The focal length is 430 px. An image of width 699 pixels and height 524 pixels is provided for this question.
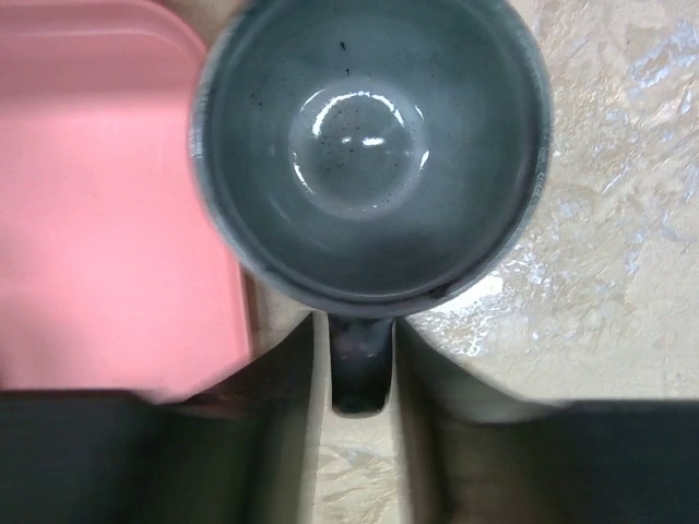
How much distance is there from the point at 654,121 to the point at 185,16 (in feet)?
0.633

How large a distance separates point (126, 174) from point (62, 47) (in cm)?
4.9

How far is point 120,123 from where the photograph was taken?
0.543 feet

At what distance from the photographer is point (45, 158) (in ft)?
0.549

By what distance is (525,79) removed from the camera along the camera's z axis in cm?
9.9

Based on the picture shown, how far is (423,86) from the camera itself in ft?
0.389

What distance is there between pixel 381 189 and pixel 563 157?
98 millimetres

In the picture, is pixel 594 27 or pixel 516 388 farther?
pixel 516 388

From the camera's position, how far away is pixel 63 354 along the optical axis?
0.188m

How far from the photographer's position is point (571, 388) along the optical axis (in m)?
0.211

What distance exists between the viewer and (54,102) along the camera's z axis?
16.2cm

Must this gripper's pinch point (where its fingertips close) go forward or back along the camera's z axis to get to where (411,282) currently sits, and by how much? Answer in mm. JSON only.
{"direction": "back", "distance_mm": 38}

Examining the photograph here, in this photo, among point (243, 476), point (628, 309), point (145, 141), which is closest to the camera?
point (243, 476)

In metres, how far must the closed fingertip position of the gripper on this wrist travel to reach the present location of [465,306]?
0.069

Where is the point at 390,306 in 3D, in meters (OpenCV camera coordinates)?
(0.008, 0.009, 0.106)

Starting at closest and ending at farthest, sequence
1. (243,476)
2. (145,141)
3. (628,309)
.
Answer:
(243,476), (145,141), (628,309)

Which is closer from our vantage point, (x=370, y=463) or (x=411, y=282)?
(x=411, y=282)

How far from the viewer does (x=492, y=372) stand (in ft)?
0.675

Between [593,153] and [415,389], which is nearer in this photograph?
[415,389]

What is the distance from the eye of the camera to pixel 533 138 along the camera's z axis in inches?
4.01

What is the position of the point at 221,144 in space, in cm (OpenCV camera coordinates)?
(-3.2, -2.9, 9.9)

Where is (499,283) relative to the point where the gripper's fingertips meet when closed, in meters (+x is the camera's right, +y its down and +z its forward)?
(0.065, -0.011, 0.045)

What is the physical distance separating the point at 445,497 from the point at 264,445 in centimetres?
3.2

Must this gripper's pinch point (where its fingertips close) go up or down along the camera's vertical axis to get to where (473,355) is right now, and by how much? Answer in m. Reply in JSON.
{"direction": "down", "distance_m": 0.023}

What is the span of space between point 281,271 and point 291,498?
0.055 m

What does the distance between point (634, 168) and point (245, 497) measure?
19.7 cm

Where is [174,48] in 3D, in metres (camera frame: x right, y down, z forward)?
(-0.069, -0.083, 0.159)
